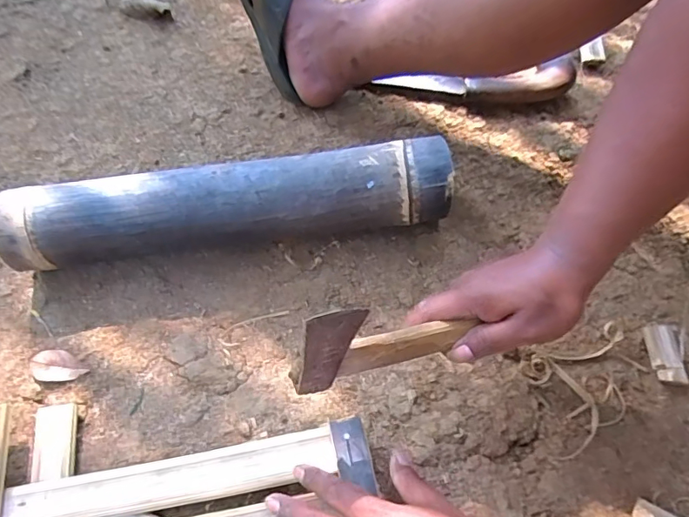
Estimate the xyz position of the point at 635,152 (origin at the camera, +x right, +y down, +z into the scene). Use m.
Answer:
(0.193, -0.071, 0.351)

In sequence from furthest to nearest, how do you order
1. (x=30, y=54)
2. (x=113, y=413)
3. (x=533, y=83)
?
1. (x=30, y=54)
2. (x=533, y=83)
3. (x=113, y=413)

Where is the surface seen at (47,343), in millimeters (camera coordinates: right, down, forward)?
(-319, 91, 504)

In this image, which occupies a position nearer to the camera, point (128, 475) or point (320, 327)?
point (320, 327)

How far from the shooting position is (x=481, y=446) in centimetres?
47.6

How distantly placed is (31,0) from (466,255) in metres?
0.84

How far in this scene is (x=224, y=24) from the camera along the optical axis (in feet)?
2.55

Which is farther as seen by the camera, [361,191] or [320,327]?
[361,191]

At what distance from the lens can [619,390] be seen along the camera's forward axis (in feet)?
1.66

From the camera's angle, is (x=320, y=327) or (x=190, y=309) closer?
(x=320, y=327)

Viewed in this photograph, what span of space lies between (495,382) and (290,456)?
0.21m

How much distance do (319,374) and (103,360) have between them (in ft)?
0.89

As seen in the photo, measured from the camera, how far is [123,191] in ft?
1.62

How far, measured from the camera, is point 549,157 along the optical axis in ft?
2.08

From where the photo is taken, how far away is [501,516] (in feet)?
1.47

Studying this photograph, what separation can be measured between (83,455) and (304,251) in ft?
1.00

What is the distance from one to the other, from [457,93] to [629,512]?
499mm

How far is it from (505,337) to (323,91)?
1.317 feet

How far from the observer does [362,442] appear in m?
0.43

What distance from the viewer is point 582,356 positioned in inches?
20.44

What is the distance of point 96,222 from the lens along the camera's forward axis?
48.1cm

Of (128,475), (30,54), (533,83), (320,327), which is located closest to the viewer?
(320,327)

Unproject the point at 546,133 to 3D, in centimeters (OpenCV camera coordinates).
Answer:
(25.3, -15.8, 65.2)
